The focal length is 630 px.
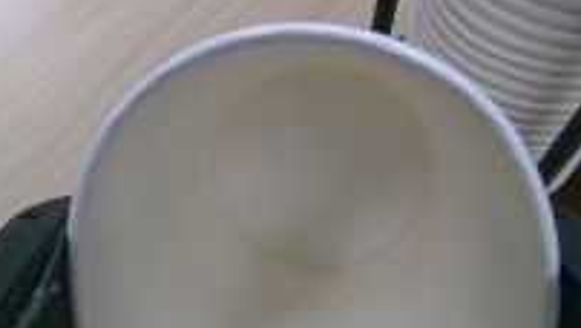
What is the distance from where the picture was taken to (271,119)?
10.8cm

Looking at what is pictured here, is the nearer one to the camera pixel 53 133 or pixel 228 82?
pixel 228 82

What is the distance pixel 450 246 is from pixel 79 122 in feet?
0.639

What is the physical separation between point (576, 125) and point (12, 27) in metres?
0.237

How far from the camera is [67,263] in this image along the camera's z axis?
8.2 cm

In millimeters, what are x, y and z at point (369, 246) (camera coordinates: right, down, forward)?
(15, 16, 120)

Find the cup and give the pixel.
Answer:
(314,283)

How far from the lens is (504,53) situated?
17.3cm

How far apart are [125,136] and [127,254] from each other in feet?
0.063

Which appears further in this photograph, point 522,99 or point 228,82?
point 522,99

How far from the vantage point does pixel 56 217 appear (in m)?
0.086

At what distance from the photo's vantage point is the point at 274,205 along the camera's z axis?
0.390 feet

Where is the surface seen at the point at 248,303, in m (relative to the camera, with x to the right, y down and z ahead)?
(-0.007, 0.024, 0.108)

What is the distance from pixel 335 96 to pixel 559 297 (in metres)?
0.045

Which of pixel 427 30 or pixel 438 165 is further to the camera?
pixel 427 30

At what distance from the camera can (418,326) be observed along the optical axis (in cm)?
9.7

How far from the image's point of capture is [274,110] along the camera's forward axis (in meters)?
0.107

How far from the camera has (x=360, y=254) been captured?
12.1 centimetres
